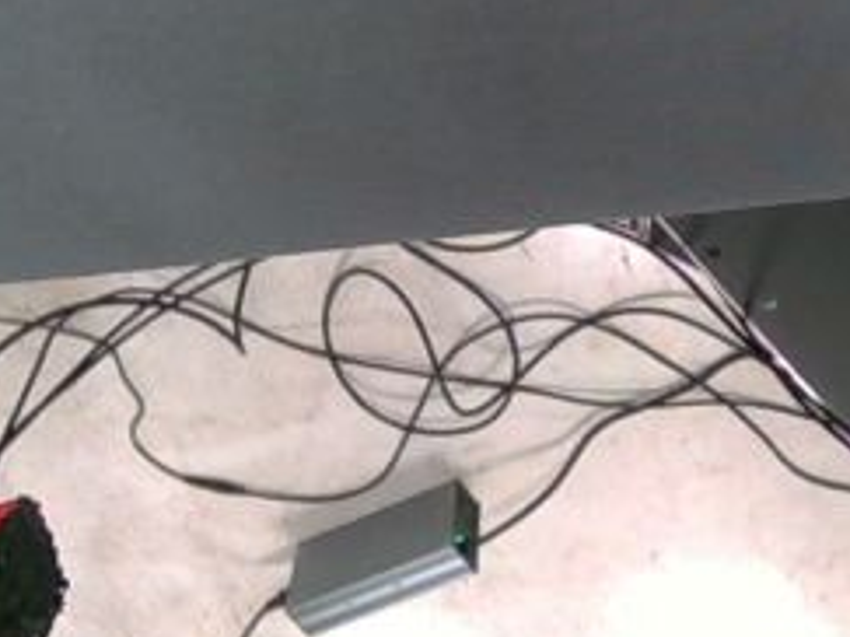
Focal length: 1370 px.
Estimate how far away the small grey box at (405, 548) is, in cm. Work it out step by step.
Actual size ≈ 23.3 cm
Opposite edges: (289, 593), (479, 521)
Apparent size = √((479 − 289)² + (593 − 521)²) = 203 px
Depth = focal length × actual size / apparent size = 1370 × 23.3 / 203 = 157.2 cm
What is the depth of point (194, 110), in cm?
22.4
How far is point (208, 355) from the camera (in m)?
1.423
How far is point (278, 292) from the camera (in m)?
1.382
